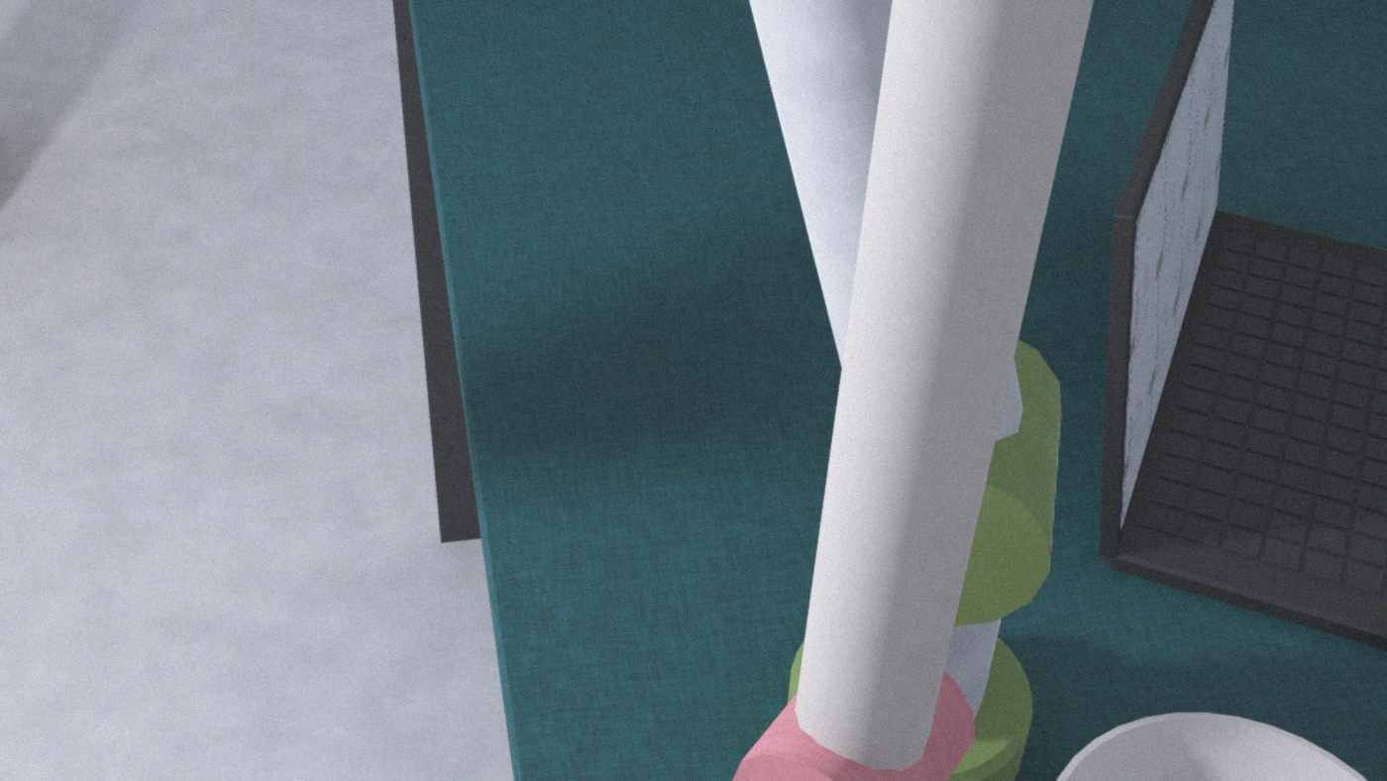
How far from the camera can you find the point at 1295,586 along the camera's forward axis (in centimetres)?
81.1

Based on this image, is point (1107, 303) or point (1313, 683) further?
point (1107, 303)

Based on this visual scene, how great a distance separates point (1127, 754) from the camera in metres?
0.706

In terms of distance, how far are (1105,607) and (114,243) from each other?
1.630 meters

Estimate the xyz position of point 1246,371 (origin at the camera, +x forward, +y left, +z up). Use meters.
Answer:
(0.927, -0.296, 0.010)

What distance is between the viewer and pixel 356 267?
6.949ft

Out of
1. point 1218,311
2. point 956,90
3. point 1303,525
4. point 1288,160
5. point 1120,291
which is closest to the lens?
point 956,90

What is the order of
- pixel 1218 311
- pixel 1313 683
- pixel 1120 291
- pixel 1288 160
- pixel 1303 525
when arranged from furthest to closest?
pixel 1288 160, pixel 1218 311, pixel 1303 525, pixel 1313 683, pixel 1120 291

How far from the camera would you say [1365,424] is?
2.949 ft

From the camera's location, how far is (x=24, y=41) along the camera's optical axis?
2490 mm

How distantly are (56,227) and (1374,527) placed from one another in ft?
5.745

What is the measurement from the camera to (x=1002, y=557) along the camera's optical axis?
0.612 meters

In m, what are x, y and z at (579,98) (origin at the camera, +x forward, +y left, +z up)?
(1.133, 0.075, 0.191)

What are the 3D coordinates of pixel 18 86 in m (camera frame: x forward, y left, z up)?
(2.399, 0.934, 0.420)

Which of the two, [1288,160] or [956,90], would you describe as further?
[1288,160]

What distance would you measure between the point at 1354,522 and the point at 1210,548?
77 mm

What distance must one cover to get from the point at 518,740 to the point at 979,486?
363 millimetres

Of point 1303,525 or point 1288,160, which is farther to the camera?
point 1288,160

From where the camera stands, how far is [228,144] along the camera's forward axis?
90.93 inches

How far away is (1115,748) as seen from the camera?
70.2cm

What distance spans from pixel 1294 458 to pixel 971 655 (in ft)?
0.940

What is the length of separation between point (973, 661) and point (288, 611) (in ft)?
3.746

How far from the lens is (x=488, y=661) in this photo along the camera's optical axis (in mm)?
1661
